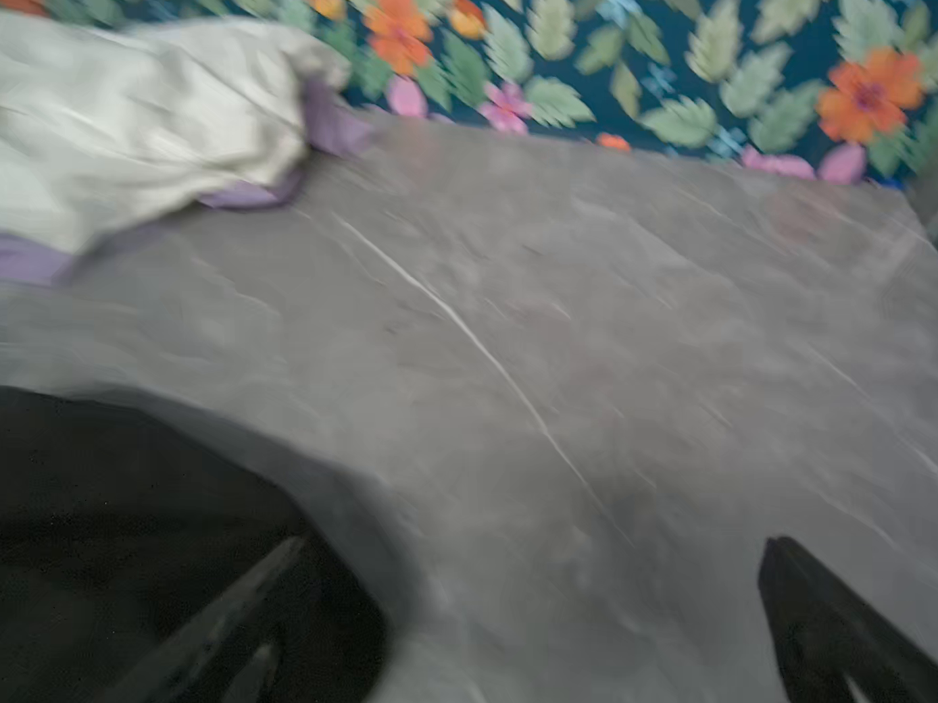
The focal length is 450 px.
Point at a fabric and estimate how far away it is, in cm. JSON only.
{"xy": [47, 133], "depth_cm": 32.2}
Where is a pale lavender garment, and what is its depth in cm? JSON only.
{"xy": [25, 254], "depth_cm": 32.9}
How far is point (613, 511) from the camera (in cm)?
24.7
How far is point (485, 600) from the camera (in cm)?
21.8
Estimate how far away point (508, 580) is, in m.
0.224
